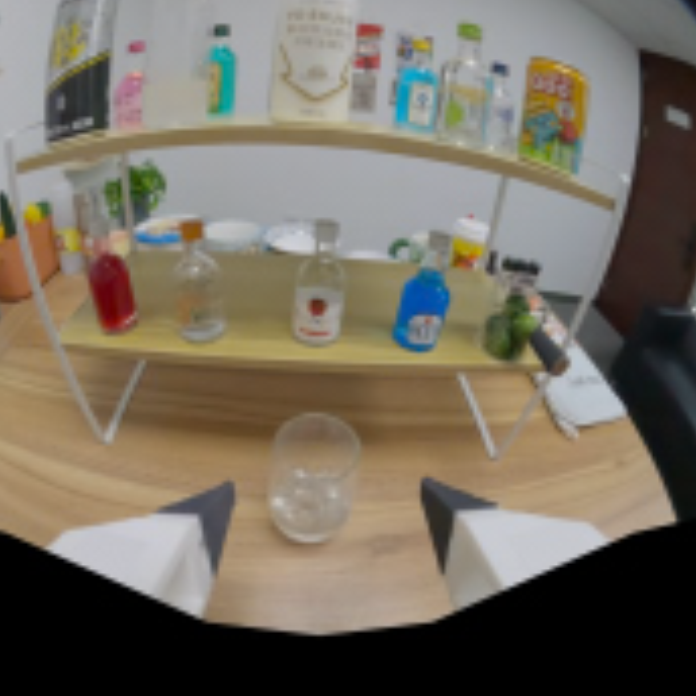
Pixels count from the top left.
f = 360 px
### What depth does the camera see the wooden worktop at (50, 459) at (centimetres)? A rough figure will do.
About 29 centimeters from the camera.

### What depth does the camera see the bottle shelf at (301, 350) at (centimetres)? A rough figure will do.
About 28 centimeters from the camera.

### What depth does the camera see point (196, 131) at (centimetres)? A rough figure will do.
About 16 centimeters from the camera.

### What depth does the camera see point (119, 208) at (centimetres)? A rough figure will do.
About 113 centimeters from the camera.

